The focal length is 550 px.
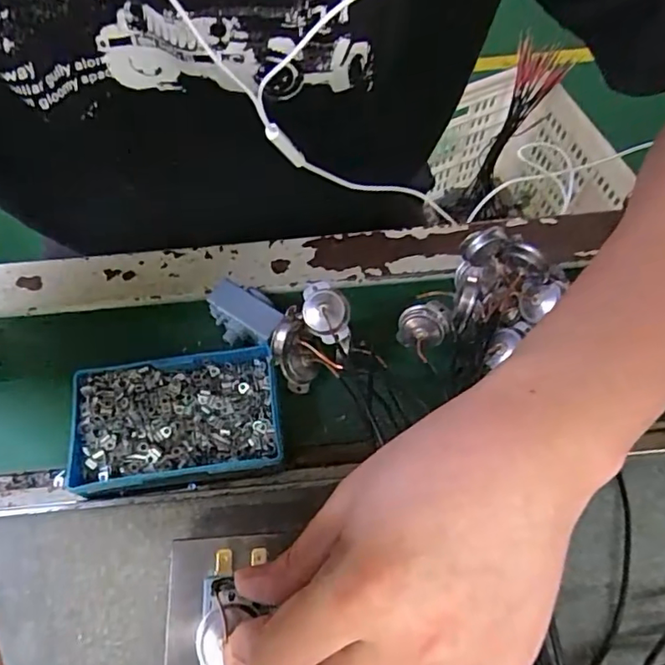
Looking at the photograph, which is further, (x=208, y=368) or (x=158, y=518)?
(x=208, y=368)

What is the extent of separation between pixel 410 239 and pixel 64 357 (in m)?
0.241

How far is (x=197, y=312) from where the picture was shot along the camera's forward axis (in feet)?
1.265

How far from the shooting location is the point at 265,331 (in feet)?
1.059

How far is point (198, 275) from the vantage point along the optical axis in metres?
0.363

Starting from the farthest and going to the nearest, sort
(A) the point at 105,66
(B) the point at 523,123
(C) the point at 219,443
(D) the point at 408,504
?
(B) the point at 523,123 → (C) the point at 219,443 → (A) the point at 105,66 → (D) the point at 408,504

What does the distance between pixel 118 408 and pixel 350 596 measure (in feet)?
0.642

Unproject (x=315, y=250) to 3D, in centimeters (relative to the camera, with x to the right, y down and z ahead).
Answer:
(-1.2, -5.5, 36.9)

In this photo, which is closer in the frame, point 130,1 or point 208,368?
point 130,1

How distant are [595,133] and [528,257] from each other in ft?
2.363

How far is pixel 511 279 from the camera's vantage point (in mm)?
305

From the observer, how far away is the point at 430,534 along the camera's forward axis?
0.170 metres

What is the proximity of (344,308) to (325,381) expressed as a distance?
0.176 feet

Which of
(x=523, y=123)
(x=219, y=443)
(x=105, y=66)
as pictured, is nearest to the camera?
(x=105, y=66)

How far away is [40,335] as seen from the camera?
1.187ft

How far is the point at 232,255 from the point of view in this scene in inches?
14.50

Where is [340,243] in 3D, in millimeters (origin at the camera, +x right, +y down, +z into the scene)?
(5, -60, 369)

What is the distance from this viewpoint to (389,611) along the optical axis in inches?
6.51

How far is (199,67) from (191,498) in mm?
215

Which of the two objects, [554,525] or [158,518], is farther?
[158,518]

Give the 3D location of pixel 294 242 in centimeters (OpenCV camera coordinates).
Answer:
(-2.6, -6.1, 37.1)

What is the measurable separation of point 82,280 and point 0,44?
0.164 m

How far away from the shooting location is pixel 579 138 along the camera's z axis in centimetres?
89.2
